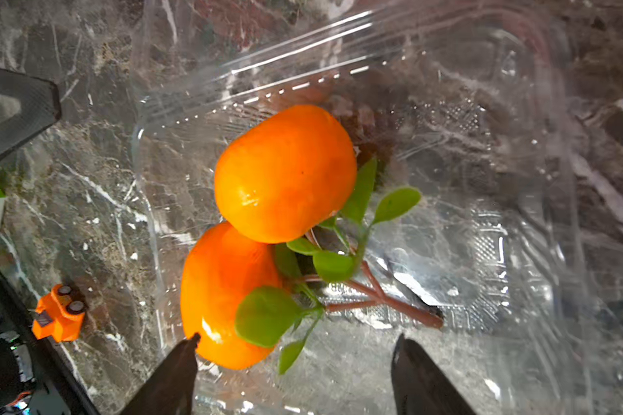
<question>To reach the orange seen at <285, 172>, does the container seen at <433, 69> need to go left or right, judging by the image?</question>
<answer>Left.</answer>
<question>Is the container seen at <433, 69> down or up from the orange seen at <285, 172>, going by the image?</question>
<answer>Up.</answer>
